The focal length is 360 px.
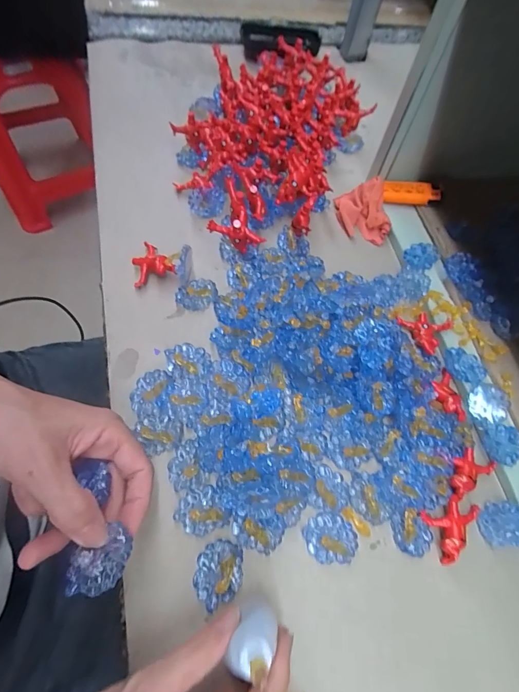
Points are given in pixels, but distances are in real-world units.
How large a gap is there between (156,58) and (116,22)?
7.7cm

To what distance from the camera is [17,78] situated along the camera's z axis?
90.3 centimetres

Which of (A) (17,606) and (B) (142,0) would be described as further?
(B) (142,0)

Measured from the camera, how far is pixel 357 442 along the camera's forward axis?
28.2cm

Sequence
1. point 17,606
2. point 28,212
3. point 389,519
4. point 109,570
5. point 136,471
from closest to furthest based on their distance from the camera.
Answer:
point 109,570, point 136,471, point 389,519, point 17,606, point 28,212

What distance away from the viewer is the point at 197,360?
0.302 m

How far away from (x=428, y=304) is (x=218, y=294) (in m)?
0.199

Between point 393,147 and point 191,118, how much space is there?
0.679 feet

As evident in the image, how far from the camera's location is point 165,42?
1.659 ft

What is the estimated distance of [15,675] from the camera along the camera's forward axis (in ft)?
0.996

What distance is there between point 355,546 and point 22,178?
4.339 feet

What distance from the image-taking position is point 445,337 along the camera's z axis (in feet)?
1.053

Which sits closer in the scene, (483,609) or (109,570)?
(109,570)

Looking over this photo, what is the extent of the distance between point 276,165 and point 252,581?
14.80 inches

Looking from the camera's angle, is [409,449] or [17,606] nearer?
[409,449]

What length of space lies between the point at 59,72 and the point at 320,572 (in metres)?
1.136

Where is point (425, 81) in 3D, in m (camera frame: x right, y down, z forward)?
(0.145, -0.229, 0.307)

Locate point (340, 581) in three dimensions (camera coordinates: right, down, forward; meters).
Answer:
(0.057, 0.163, 0.242)

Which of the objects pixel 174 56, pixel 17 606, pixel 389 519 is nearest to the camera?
pixel 389 519

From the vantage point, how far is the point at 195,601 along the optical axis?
232 mm

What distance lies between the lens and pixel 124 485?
0.238 m

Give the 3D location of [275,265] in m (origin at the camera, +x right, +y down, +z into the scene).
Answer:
(0.016, -0.078, 0.350)

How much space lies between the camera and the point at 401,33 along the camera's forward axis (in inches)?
22.42
